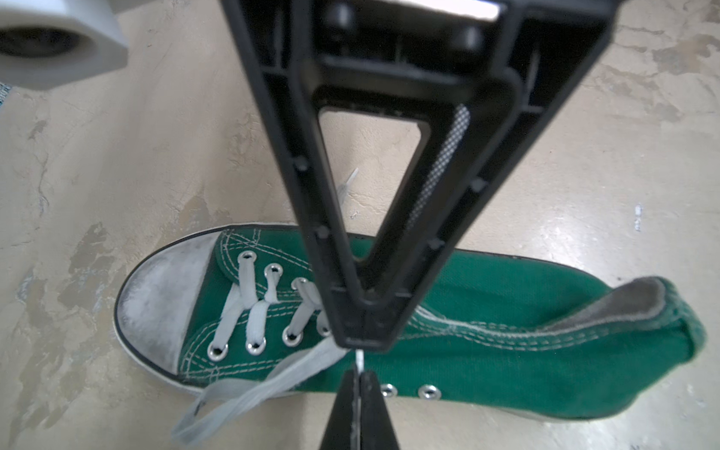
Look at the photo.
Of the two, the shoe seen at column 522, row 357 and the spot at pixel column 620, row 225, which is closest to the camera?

the shoe seen at column 522, row 357

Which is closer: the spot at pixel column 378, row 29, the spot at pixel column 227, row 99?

the spot at pixel column 378, row 29

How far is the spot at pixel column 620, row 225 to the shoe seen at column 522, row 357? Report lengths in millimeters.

114 millimetres

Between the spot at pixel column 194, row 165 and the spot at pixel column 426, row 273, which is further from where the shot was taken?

the spot at pixel column 194, row 165

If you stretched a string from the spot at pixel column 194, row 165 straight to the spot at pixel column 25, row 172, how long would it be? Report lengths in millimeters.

176 millimetres

